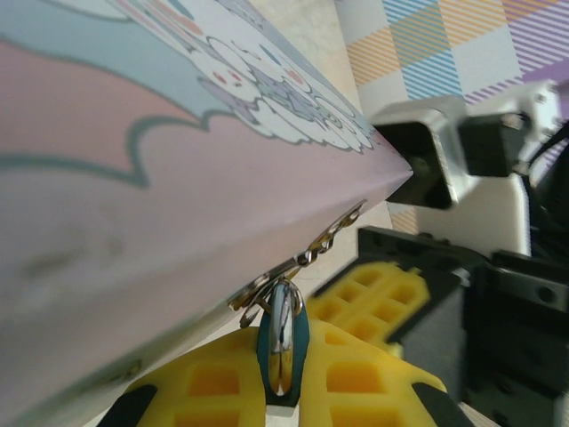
what depth is point (396, 387) at
Measure in m.
Answer: 0.061
Estimate the distance between the camera and point (285, 332). Measure in m.
Answer: 0.070
How much is the distance from point (503, 57) to the tiny teal padlock located at (300, 342)? Measure in m.
Answer: 0.690
I'd like the distance from the camera to the tiny teal padlock located at (300, 342). Measure in m.
Answer: 0.077
Seen from the camera, which is farther off, point (471, 228) or point (503, 57)?
Answer: point (503, 57)
how far apart point (471, 228) and point (547, 233)
Measure in m.
Answer: 0.047
How far from the camera would you say point (547, 233) is? Measure in m.
Answer: 0.172
In this picture, how far from the camera is point (544, 60)? Measure in m.
Answer: 0.555
